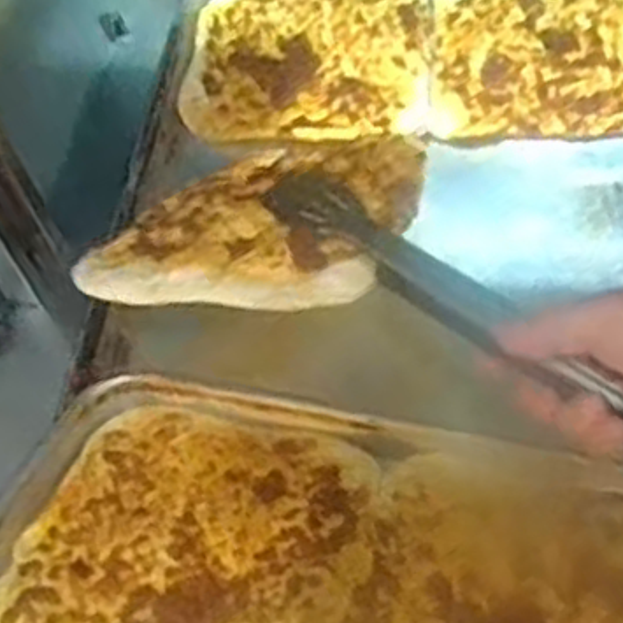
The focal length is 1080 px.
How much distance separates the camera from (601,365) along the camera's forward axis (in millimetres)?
452

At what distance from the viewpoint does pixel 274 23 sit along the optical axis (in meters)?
0.892

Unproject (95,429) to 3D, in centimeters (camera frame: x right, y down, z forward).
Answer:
(-12.7, 7.2, 66.4)

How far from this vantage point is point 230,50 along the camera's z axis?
88.2 cm

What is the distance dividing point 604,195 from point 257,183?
246 millimetres

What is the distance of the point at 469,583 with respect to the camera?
54.4 centimetres

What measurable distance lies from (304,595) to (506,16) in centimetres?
50.7

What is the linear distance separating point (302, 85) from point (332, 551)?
0.411 metres

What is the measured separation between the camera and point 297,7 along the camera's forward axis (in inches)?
35.46

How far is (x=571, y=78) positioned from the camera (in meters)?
0.806

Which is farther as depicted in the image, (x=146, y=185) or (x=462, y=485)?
(x=146, y=185)

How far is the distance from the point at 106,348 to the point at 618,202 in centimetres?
35.7

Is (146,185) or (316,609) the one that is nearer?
(316,609)

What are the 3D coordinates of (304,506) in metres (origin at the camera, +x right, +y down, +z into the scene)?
(-0.004, 0.107, 0.587)

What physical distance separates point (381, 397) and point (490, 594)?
0.184m

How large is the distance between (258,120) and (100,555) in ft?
1.209

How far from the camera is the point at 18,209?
0.751 meters

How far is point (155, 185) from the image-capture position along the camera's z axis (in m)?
0.791

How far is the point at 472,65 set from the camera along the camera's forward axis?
829 millimetres

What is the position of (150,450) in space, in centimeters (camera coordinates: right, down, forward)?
(-9.3, 8.2, 64.6)
